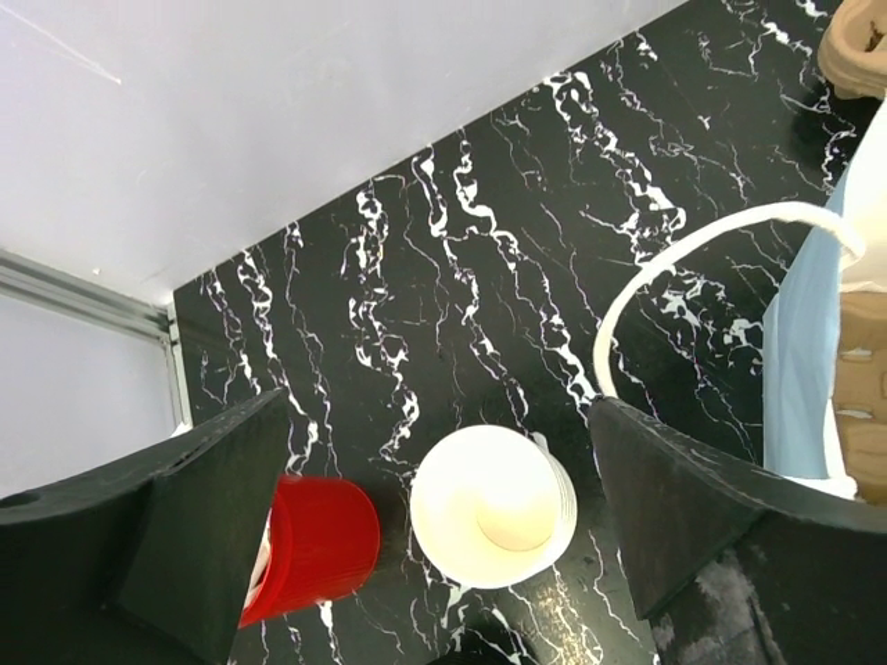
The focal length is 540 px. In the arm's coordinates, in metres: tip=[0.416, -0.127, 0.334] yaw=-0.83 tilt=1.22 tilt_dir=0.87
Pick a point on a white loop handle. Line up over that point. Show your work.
White loop handle: pixel (808, 214)
Where the gripper would land: (577, 485)
Gap right in the image: about 0.101 m
Gap up in the image: about 0.050 m
Image right, in the arm's axes = (cos(yaw), sin(yaw)) = (cos(-0.83), sin(-0.83)) = (0.675, -0.738)
Image up, in the arm's axes = (-sin(yaw), cos(yaw)) = (0.738, 0.675)
Move = gap right * image right + gap up * image up = 0.101 * (0.675, -0.738) + 0.050 * (0.738, 0.675) = (0.105, -0.041) m
Goal = tip + move = (0.416, -0.127) + (0.105, -0.041) = (0.521, -0.168) m
Distance to move = sqrt(0.105^2 + (-0.041)^2) = 0.113 m
Lined up before the move (within 0.02 m)? 0.113 >= 0.02, so no
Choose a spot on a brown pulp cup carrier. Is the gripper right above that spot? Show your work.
Brown pulp cup carrier: pixel (861, 380)
Where the gripper would land: (577, 485)
Gap right in the image: about 0.208 m
Gap up in the image: about 0.070 m
Image right, in the arm's axes = (cos(yaw), sin(yaw)) = (cos(-0.83), sin(-0.83)) = (0.675, -0.738)
Image up, in the arm's axes = (-sin(yaw), cos(yaw)) = (0.738, 0.675)
Move = gap right * image right + gap up * image up = 0.208 * (0.675, -0.738) + 0.070 * (0.738, 0.675) = (0.192, -0.106) m
Goal = tip + move = (0.416, -0.127) + (0.192, -0.106) = (0.608, -0.233) m
Distance to move = sqrt(0.192^2 + (-0.106)^2) = 0.219 m
Lined up (within 0.02 m)? 0.219 >= 0.02, so no
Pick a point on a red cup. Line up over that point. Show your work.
Red cup: pixel (325, 520)
Where the gripper would land: (577, 485)
Gap right in the image: about -0.181 m
Gap up in the image: about -0.029 m
Image right, in the arm's axes = (cos(yaw), sin(yaw)) = (cos(-0.83), sin(-0.83)) = (0.675, -0.738)
Image up, in the arm's axes = (-sin(yaw), cos(yaw)) = (0.738, 0.675)
Move = gap right * image right + gap up * image up = -0.181 * (0.675, -0.738) + (-0.029) * (0.738, 0.675) = (-0.144, 0.114) m
Goal = tip + move = (0.416, -0.127) + (-0.144, 0.114) = (0.272, -0.013) m
Distance to move = sqrt((-0.144)^2 + 0.114^2) = 0.184 m
Lined up before the move (within 0.02 m)? 0.184 >= 0.02, so no
